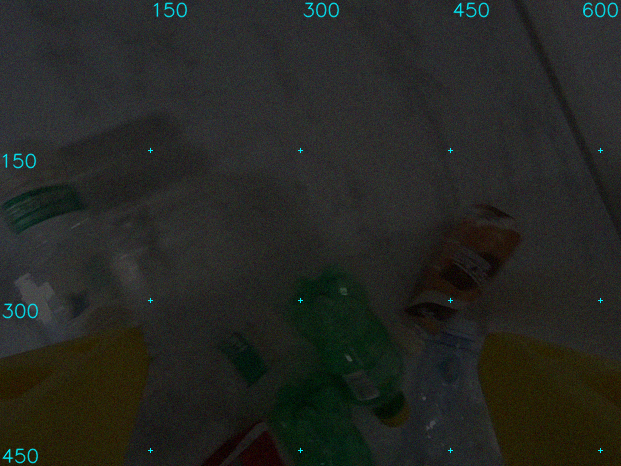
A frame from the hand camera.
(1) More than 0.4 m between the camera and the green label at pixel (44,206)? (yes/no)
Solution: No.
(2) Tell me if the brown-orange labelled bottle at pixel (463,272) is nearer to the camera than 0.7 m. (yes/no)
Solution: Yes.
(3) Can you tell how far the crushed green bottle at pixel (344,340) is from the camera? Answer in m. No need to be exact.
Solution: 0.29
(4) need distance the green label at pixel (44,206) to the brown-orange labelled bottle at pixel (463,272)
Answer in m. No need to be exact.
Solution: 0.32
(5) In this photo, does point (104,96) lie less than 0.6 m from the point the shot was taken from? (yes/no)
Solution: Yes.
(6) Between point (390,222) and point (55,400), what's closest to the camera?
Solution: point (55,400)
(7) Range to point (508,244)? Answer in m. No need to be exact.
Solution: 0.36
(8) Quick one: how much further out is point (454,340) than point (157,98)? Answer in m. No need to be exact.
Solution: 0.07
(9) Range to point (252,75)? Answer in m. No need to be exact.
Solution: 0.32
